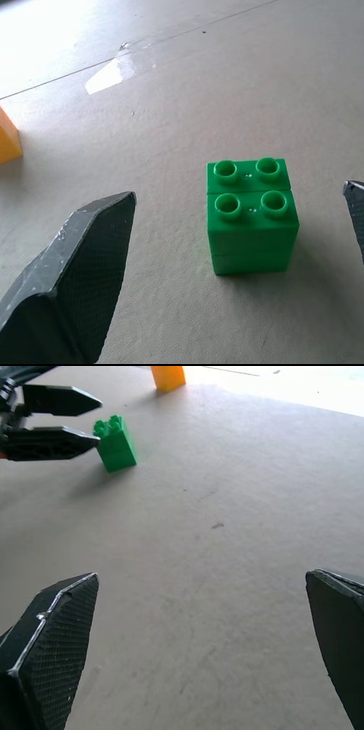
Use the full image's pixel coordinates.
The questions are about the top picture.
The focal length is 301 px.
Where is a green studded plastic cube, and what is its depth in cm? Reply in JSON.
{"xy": [252, 217], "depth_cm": 10.6}
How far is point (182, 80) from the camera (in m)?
0.237
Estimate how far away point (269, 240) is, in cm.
10.9
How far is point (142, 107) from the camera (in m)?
0.219
